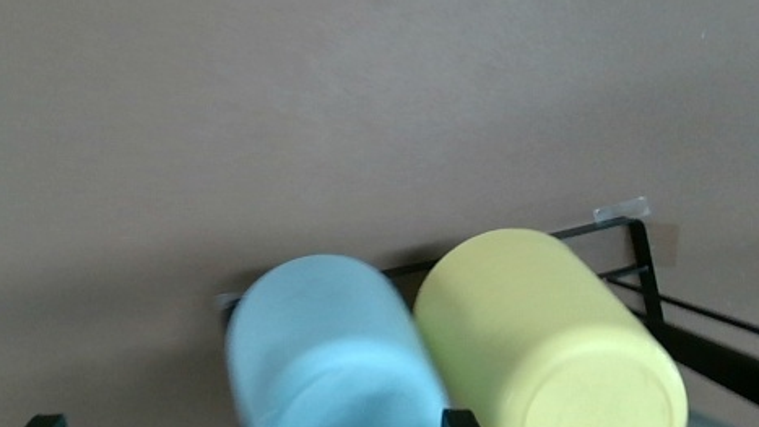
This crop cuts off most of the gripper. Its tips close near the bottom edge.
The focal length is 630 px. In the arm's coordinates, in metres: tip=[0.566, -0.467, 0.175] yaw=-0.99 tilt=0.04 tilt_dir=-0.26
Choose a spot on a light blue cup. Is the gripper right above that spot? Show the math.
Light blue cup: pixel (342, 401)
Where the gripper would land: (261, 380)
Gap right in the image: about 0.024 m
Gap up in the image: about -0.004 m
Image right, in the arm's axes = (cos(yaw), sin(yaw)) = (cos(-0.99), sin(-0.99)) = (0.549, -0.836)
Image up, in the arm's axes = (-sin(yaw), cos(yaw)) = (0.836, 0.549)
Move = gap right * image right + gap up * image up = 0.024 * (0.549, -0.836) + (-0.004) * (0.836, 0.549) = (0.010, -0.022) m
Goal = tip + move = (0.566, -0.467) + (0.010, -0.022) = (0.576, -0.489) m
Distance to move = sqrt(0.010^2 + (-0.022)^2) = 0.024 m
Lined up (within 0.02 m)? 0.024 >= 0.02, so no
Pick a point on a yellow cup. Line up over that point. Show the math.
Yellow cup: pixel (576, 396)
Where the gripper would land: (261, 380)
Gap right in the image: about 0.089 m
Gap up in the image: about 0.000 m
Image right, in the arm's axes = (cos(yaw), sin(yaw)) = (cos(-0.99), sin(-0.99)) = (0.549, -0.836)
Image up, in the arm's axes = (-sin(yaw), cos(yaw)) = (0.836, 0.549)
Move = gap right * image right + gap up * image up = 0.089 * (0.549, -0.836) + 0.000 * (0.836, 0.549) = (0.049, -0.074) m
Goal = tip + move = (0.566, -0.467) + (0.049, -0.074) = (0.615, -0.541) m
Distance to move = sqrt(0.049^2 + (-0.074)^2) = 0.089 m
Lined up before the move (within 0.02 m)? 0.089 >= 0.02, so no
